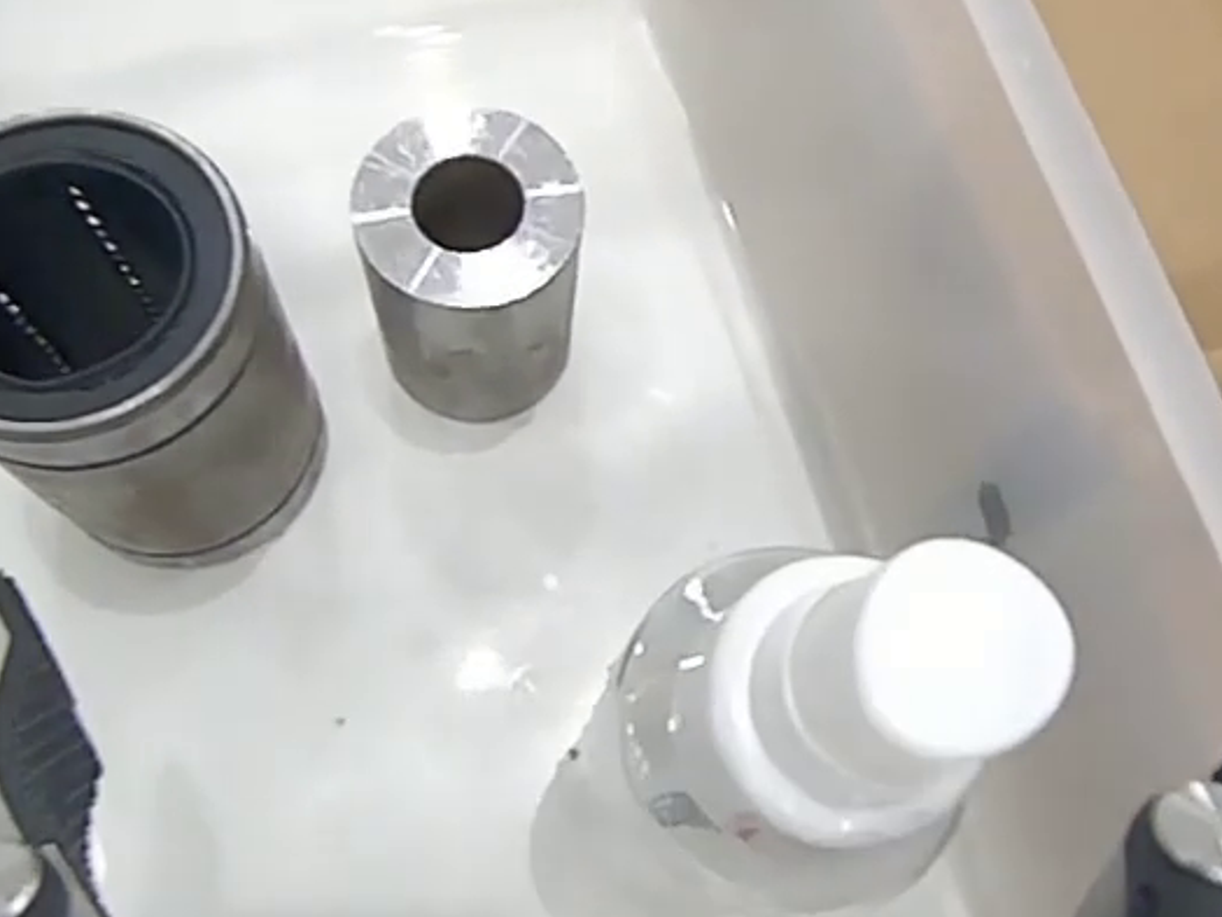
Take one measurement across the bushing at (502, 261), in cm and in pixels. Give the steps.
Actual size: about 3.4 cm
Edge pixels: (369, 284), (581, 249)
Apparent size = sqrt((581 - 369)^2 + (284 - 249)^2) = 215 px
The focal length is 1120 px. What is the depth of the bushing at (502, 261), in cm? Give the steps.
Distance from the camera = focal length * actual size / apparent size = 1120 * 3.4 / 215 = 17.7 cm
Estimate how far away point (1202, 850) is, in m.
0.081
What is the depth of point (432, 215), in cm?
18.4
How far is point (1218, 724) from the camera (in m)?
0.134
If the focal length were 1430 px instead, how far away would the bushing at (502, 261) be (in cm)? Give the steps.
Distance from the camera = focal length * actual size / apparent size = 1430 * 3.4 / 215 = 22.6 cm
